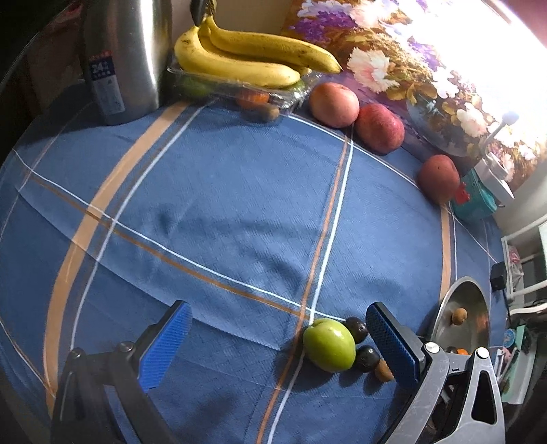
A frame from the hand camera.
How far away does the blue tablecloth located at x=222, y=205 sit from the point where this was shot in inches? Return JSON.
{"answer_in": 7.3}
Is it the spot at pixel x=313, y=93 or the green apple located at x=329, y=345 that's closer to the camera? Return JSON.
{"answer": "green apple located at x=329, y=345"}
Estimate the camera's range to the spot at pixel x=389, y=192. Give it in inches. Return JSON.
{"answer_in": 9.8}
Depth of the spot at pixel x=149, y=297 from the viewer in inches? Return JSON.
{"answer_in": 5.7}
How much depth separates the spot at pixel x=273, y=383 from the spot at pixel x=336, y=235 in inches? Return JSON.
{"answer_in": 2.3}
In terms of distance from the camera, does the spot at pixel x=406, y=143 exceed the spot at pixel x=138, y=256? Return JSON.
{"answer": true}
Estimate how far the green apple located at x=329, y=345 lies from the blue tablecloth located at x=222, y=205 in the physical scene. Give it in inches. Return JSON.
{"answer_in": 5.9}
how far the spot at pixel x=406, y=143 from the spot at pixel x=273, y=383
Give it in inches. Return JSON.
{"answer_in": 16.1}
